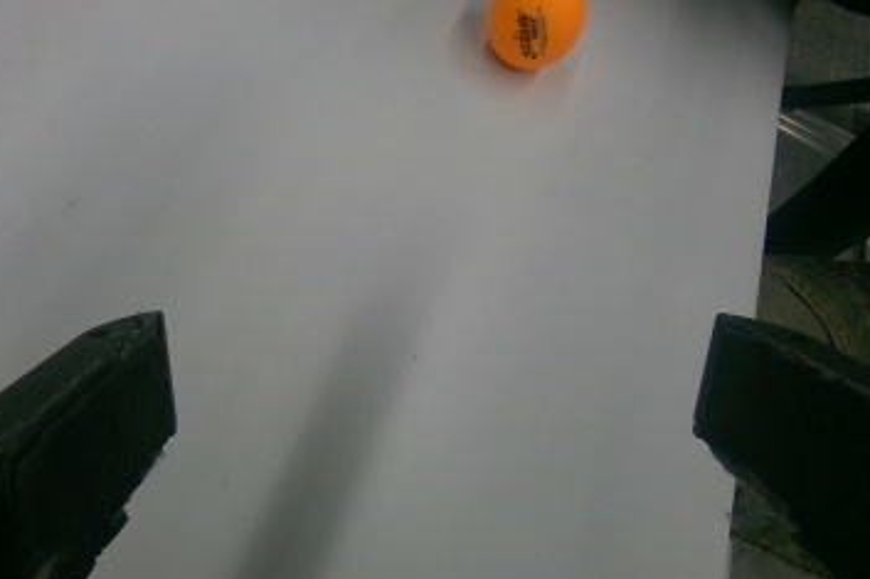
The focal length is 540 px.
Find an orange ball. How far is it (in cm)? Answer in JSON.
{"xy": [533, 38], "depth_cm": 21.1}
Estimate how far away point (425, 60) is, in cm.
23.2
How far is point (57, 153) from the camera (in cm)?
18.5
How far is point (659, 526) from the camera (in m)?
0.191
